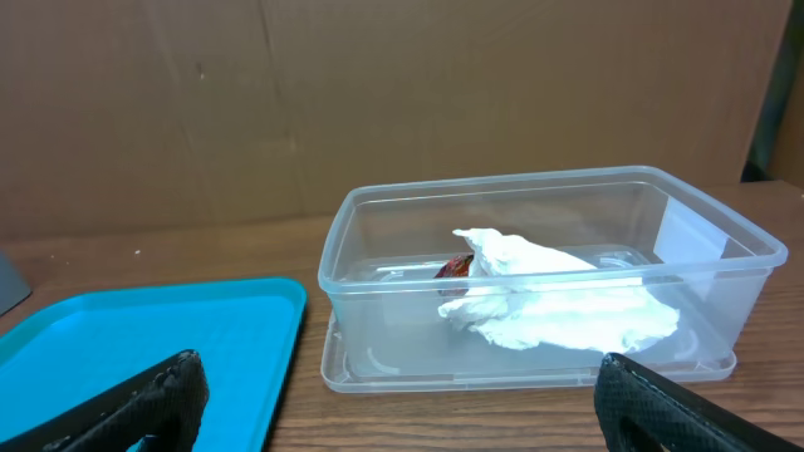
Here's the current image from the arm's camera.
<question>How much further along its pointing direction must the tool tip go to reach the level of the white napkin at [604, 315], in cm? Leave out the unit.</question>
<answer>20.8</answer>
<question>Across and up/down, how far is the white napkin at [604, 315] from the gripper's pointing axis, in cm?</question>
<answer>right by 17.3 / down by 14.1</answer>
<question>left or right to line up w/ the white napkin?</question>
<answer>right</answer>
